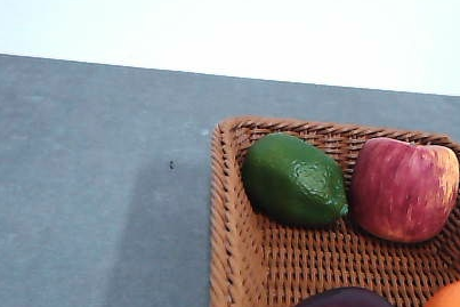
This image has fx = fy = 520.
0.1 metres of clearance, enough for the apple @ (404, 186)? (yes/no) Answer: yes
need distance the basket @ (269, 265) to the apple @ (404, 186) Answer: approx. 10.0 centimetres
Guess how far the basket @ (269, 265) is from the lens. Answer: approx. 33.4 centimetres
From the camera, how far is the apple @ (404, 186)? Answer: approx. 33.2 centimetres
